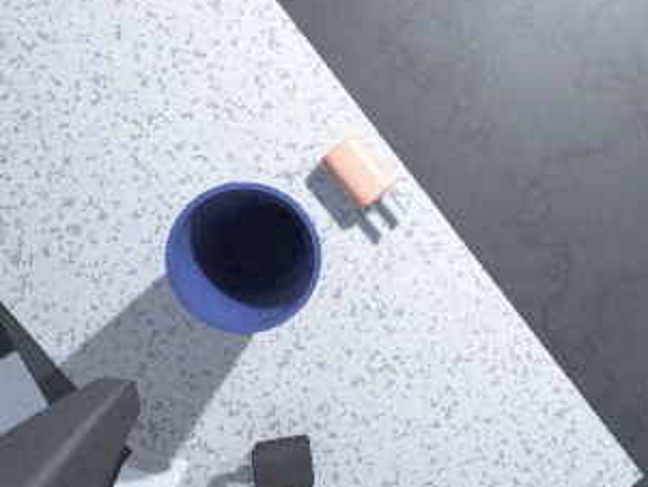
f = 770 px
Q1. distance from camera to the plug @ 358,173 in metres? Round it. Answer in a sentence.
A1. It's roughly 0.44 m from the lens.

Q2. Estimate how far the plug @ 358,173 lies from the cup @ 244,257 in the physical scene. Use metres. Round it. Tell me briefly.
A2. Looks like 0.08 m.

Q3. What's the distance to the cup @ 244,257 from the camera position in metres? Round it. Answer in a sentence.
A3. Its depth is about 0.46 m.

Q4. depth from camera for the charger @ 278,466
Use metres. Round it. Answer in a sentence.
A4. It's roughly 0.45 m from the lens.

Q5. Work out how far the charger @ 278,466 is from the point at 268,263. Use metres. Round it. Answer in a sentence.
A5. That's roughly 0.11 m.

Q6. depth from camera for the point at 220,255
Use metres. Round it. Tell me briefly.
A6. Depth: 0.44 m.

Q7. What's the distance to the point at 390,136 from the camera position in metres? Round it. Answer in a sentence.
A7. That's 0.46 m.

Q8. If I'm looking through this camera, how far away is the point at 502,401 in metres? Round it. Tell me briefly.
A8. About 0.47 m from the camera.

